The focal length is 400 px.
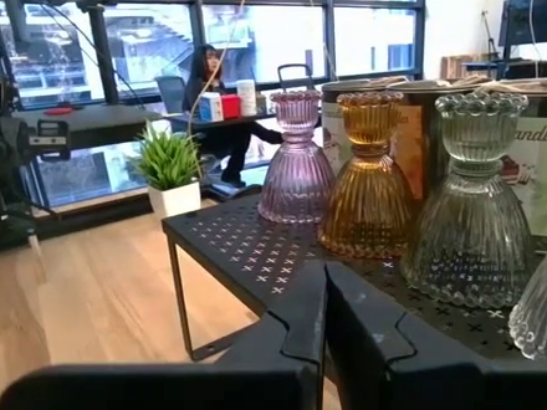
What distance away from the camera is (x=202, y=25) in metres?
3.60

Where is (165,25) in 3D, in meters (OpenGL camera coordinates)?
(-0.914, 1.532, -3.462)

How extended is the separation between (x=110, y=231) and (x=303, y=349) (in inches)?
27.46

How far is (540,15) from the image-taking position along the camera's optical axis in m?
3.76

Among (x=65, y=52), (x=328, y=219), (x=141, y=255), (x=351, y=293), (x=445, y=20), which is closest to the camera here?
(x=351, y=293)

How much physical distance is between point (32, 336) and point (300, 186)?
1.110 ft

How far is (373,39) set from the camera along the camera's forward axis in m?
4.76

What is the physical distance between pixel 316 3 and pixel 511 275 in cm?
457.8

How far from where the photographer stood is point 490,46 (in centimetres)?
575.5

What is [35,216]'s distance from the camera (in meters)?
0.74

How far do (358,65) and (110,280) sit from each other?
4706 millimetres

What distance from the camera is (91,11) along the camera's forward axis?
52.13 inches

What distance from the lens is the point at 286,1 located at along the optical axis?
4.00m

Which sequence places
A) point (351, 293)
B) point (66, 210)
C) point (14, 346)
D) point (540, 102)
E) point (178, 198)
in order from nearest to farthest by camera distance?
point (351, 293)
point (540, 102)
point (14, 346)
point (178, 198)
point (66, 210)

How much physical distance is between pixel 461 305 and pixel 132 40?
12.144 feet

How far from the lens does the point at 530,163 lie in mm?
210

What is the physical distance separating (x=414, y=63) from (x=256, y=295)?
562.7 cm

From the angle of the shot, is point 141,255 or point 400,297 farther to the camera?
point 141,255

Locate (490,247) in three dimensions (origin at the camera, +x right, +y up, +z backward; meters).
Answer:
(0.099, -0.019, -0.178)

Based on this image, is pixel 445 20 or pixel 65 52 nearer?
pixel 65 52

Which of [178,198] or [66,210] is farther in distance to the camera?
[66,210]

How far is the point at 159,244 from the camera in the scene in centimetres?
62.7

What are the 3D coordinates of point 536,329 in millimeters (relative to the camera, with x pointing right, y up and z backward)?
(96, -46, -141)
